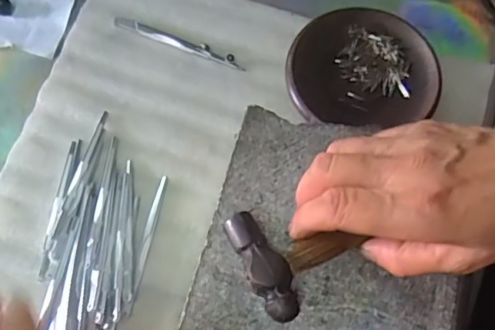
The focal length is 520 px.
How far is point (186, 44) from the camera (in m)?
0.403
